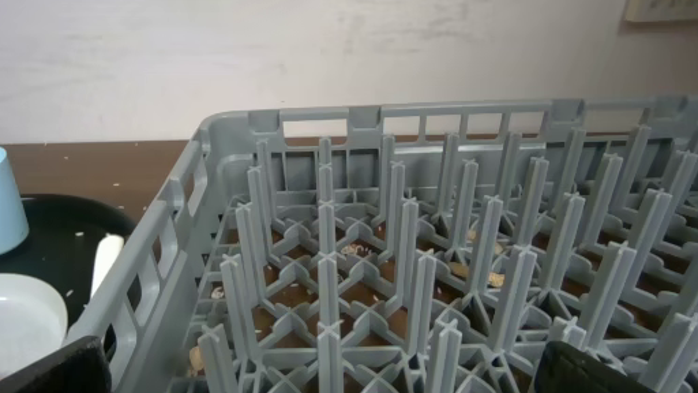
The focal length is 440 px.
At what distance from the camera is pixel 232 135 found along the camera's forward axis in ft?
1.38

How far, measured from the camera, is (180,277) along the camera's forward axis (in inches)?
11.24

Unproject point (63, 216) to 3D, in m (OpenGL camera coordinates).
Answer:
(-0.289, -0.020, -0.425)

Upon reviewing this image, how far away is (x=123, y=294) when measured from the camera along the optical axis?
0.701 ft

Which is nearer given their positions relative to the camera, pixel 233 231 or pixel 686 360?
pixel 686 360

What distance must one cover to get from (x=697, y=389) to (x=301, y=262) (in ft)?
0.83

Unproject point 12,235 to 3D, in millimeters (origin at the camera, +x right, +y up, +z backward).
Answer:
(-309, -36, -381)

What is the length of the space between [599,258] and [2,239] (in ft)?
1.69

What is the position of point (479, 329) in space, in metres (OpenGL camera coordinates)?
(0.086, -0.088, -0.299)

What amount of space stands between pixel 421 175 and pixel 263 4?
29.3 centimetres

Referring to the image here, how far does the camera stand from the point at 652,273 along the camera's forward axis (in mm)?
352

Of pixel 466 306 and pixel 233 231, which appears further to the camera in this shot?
pixel 233 231

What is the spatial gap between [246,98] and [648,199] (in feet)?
1.54

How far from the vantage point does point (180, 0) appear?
53.3 centimetres

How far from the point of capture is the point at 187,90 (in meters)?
0.59

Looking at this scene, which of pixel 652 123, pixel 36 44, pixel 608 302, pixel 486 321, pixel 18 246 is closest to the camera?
pixel 608 302

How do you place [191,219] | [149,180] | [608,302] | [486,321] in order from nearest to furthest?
[608,302] → [486,321] → [191,219] → [149,180]

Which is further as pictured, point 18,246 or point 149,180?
point 149,180

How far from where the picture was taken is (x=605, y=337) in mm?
295

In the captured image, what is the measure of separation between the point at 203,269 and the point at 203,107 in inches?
13.07

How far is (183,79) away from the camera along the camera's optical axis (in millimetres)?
583

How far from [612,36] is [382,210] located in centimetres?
39.6

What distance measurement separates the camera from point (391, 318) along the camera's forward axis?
1.022 ft
